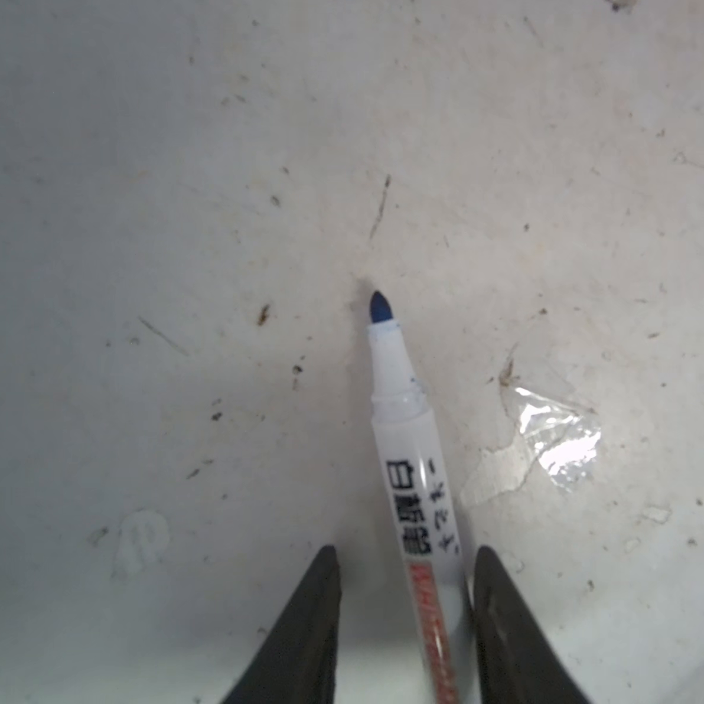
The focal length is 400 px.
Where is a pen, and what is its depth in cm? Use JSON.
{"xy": [411, 463], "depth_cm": 8.7}
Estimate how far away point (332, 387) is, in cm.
9.2
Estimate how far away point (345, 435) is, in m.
0.094
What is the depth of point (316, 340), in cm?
9.0
